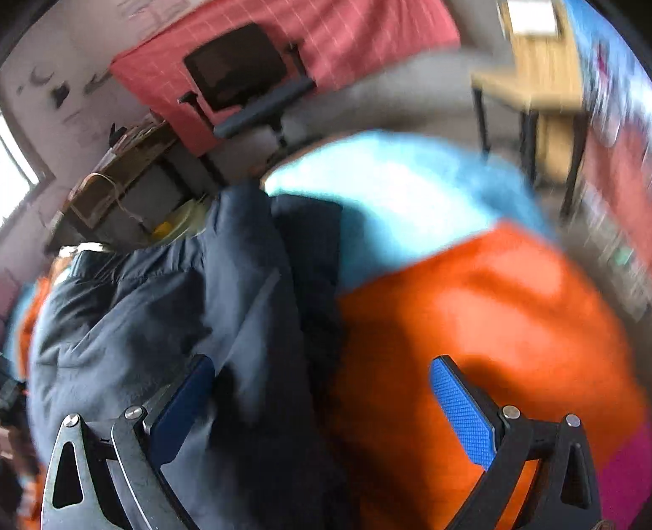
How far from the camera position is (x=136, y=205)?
1220 mm

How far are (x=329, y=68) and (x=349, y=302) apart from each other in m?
1.465

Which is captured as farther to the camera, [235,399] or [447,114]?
[447,114]

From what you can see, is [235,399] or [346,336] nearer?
[235,399]

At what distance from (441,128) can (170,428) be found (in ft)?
4.939

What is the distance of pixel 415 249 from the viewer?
180 mm

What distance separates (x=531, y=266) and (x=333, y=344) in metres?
0.143

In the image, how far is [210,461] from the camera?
68 millimetres

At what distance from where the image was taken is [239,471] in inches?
2.63

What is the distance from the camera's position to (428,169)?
0.687 ft

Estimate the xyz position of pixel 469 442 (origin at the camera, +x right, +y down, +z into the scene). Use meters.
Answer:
(0.050, 0.059, 0.063)

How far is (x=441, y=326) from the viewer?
13.4cm

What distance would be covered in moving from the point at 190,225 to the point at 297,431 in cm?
91.8

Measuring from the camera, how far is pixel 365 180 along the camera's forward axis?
228 millimetres

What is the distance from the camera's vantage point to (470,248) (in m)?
0.158

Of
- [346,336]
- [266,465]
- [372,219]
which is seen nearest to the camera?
[266,465]

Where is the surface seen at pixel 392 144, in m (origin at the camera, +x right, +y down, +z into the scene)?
(0.071, -0.132, 0.255)

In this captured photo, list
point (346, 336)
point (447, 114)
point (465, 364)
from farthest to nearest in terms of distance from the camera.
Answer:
1. point (447, 114)
2. point (346, 336)
3. point (465, 364)

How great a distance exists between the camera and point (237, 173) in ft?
5.367

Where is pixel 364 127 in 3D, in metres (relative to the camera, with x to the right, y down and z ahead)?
(0.237, -0.843, 1.424)

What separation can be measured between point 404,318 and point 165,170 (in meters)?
1.923

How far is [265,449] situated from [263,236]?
0.107 meters

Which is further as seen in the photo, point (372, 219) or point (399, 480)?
point (372, 219)
